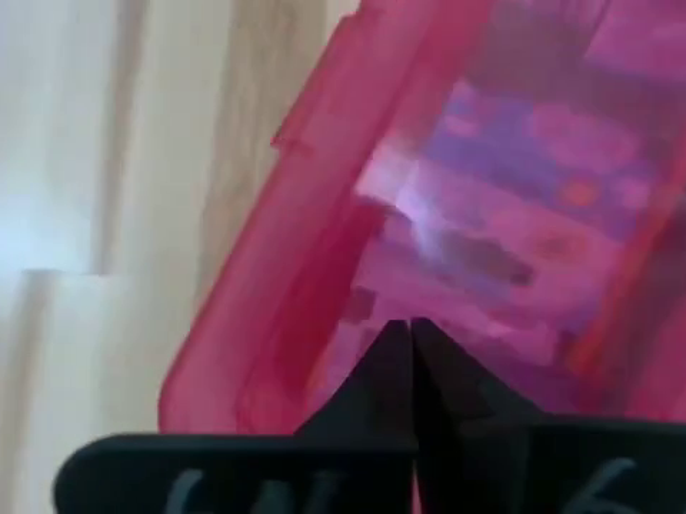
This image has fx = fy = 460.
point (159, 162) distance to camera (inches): 8
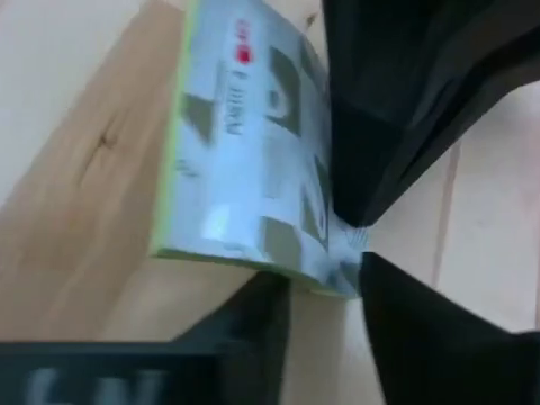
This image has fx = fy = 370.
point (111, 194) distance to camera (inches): 4
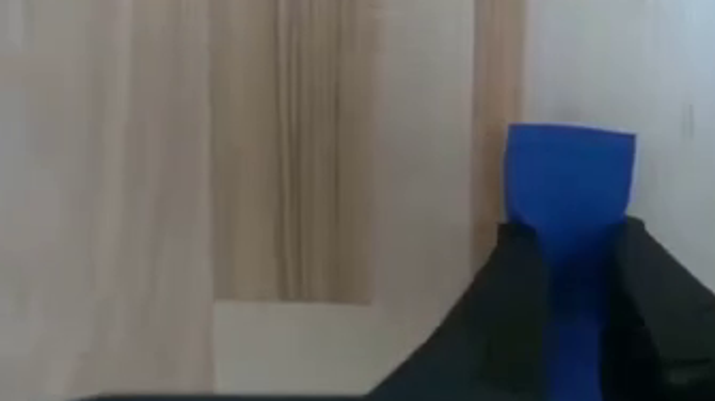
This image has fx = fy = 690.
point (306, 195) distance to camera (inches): 4
